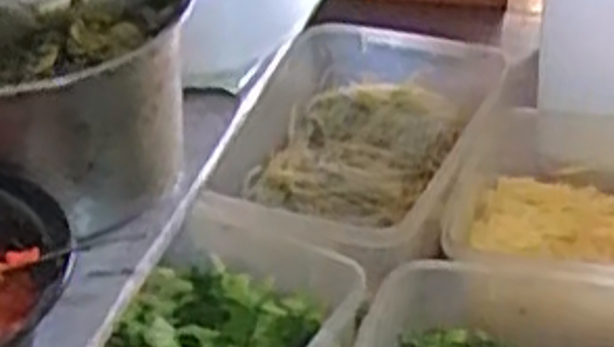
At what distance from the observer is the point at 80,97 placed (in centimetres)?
58.8

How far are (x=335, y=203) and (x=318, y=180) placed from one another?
2.7cm

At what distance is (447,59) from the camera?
1.25 metres

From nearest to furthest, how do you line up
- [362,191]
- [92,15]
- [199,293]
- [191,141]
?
[92,15]
[191,141]
[199,293]
[362,191]

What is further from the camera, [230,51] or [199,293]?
[199,293]

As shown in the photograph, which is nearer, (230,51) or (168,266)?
(230,51)

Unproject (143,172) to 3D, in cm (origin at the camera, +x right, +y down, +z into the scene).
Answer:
(-8.9, -0.1, 65.3)

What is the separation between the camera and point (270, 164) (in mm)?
1116

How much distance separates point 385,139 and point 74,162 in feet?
1.93

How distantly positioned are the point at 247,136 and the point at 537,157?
26.8 centimetres

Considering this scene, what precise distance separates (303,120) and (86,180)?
0.56 meters

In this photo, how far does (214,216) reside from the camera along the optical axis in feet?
3.05

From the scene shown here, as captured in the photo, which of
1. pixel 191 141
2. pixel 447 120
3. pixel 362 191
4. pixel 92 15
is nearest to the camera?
pixel 92 15

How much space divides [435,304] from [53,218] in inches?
14.96

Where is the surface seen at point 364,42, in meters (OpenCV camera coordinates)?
(0.057, -0.130, 1.202)

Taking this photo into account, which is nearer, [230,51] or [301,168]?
[230,51]

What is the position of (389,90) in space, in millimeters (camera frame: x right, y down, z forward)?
(82, -82, 1205)

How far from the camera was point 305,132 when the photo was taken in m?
1.17

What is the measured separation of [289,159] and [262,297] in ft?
0.80

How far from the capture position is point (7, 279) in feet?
1.74

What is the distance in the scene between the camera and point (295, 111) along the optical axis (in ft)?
3.83

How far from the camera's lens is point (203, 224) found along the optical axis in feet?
3.08

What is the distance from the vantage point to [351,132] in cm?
118.0
